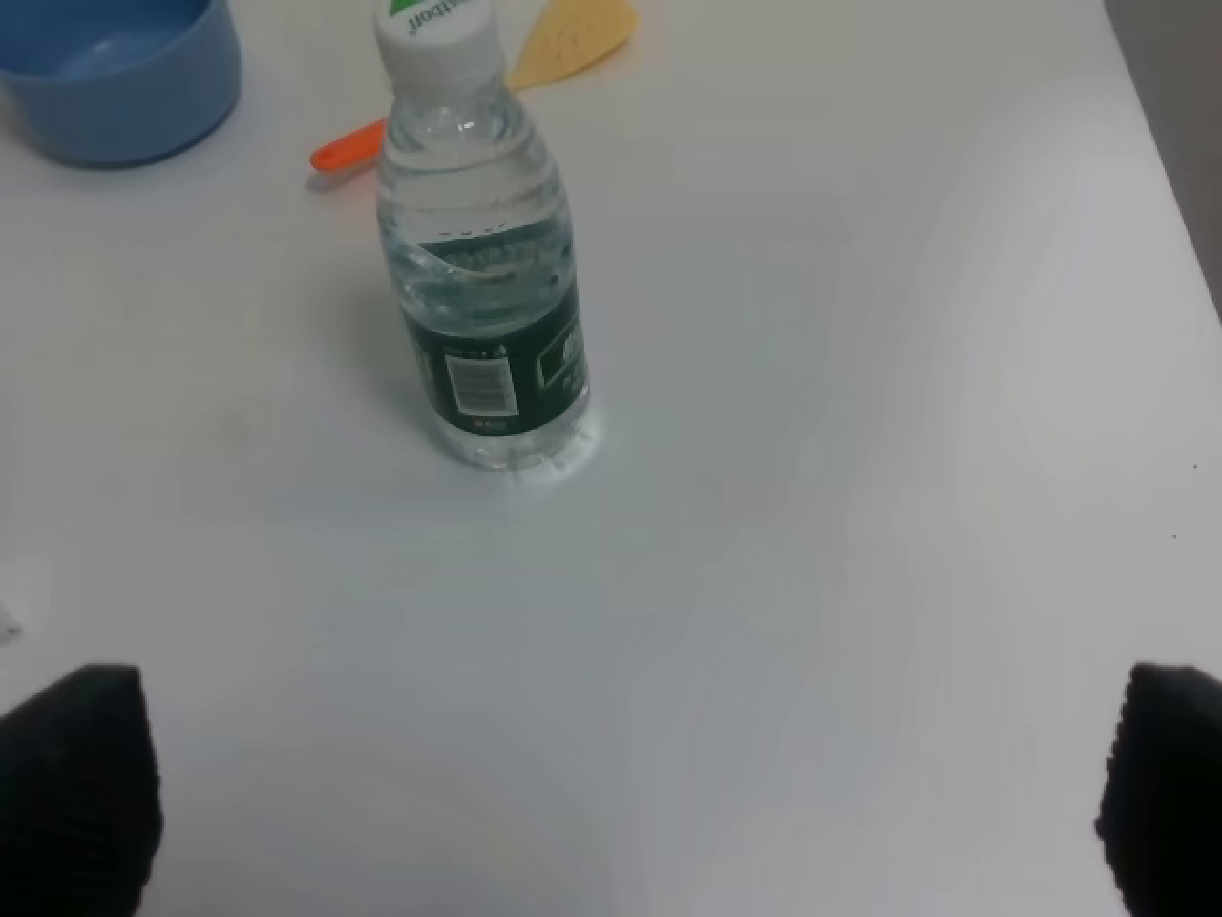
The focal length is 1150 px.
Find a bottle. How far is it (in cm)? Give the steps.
Pixel: (472, 209)
Edges: (383, 241), (569, 220)
Apparent span = sqrt((569 - 383)**2 + (241 - 220)**2) = 187 px
True span ~ 5.7 cm
Depth = focal length * true span / apparent span = 1150 * 5.7 / 187 = 35.1 cm
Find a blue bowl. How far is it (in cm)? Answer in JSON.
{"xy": [117, 81], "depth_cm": 48.8}
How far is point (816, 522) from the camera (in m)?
0.41
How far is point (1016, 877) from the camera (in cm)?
34.0
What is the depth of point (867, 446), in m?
0.43
